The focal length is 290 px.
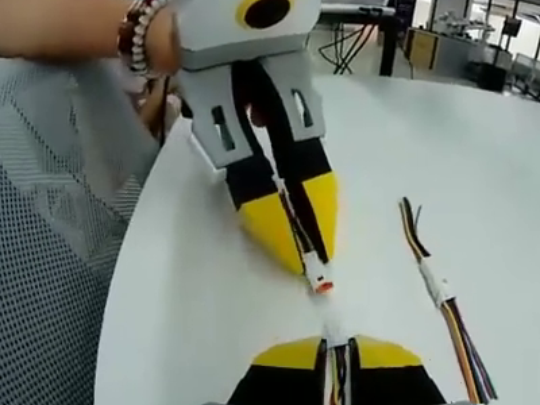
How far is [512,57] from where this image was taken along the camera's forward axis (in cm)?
309.0

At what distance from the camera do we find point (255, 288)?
6.39 inches

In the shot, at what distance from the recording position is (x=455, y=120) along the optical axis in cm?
35.6

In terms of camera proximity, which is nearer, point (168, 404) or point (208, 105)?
point (168, 404)

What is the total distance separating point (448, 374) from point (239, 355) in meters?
0.109

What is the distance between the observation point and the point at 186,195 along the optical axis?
239 mm

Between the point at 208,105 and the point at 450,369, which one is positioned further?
the point at 208,105

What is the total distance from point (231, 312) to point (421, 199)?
0.174m

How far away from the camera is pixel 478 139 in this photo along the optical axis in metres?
0.307

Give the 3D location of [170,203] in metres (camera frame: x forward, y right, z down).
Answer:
(0.232, -0.085, 0.000)

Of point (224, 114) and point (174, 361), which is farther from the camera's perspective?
point (224, 114)

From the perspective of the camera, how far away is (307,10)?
0.413 feet

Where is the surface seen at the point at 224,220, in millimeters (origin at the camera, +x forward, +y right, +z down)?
(210, -34, 13)

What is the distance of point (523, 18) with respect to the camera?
292.7 cm

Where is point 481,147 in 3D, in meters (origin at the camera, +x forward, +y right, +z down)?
(0.288, 0.265, -0.075)

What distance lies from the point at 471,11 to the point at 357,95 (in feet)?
20.884

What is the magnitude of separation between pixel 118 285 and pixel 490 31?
5.905 metres

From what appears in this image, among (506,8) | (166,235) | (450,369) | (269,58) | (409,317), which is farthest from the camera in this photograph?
(506,8)

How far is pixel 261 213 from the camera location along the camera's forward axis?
15.0cm

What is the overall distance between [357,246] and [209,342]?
111 millimetres

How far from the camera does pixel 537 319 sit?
0.111m

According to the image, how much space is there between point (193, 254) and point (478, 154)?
12.83 inches

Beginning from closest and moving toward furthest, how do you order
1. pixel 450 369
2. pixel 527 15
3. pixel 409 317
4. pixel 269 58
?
pixel 450 369
pixel 409 317
pixel 269 58
pixel 527 15
